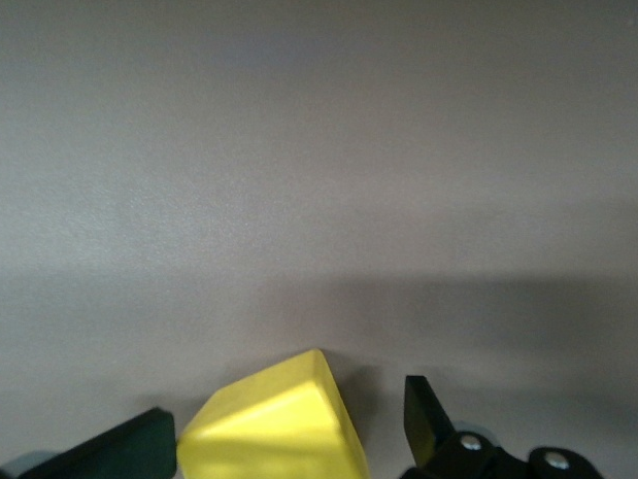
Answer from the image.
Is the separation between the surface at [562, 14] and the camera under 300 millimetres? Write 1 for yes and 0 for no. 1
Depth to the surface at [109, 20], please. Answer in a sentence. That's 177 millimetres.
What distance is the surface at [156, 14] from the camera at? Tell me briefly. Around 177 millimetres.
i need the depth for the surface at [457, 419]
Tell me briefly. Approximately 169 millimetres.
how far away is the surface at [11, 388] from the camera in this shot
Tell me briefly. Somewhere near 169 millimetres.
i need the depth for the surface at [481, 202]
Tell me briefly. 173 millimetres.
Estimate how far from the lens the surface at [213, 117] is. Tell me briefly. 175 millimetres, roughly.
